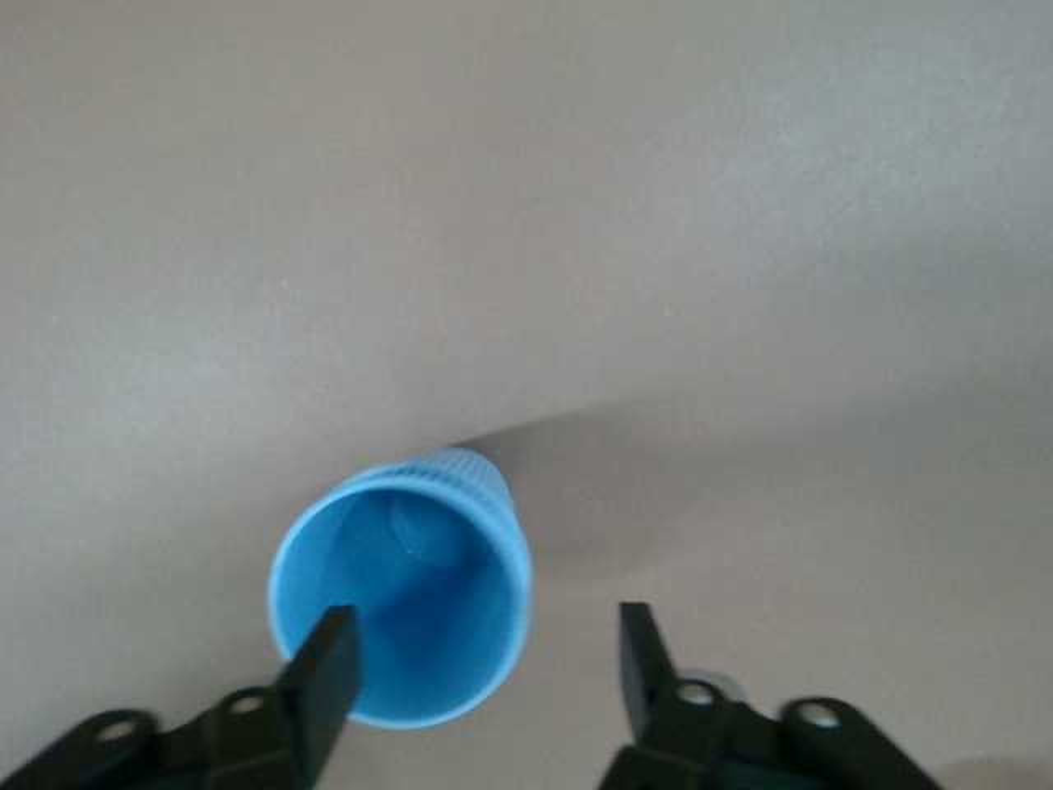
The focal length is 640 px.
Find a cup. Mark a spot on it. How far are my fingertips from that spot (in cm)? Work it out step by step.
Where the fingertips would meet: pixel (488, 629), depth: about 16.4 cm
Cup: pixel (415, 542), depth: about 31.5 cm
Ahead = object depth - fingertip depth = 31.5 - 16.4 = 15.1 cm
Right of the fingertips: about -4.6 cm
Down from the fingertips: about 1.2 cm
Distance = sqrt(ahead^2 + right^2 + down^2) = sqrt(15.1^2 + (-4.6)^2 + 1.2^2) = 15.8 cm
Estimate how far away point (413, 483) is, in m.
0.21
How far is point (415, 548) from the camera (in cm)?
31.6
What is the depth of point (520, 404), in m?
0.32
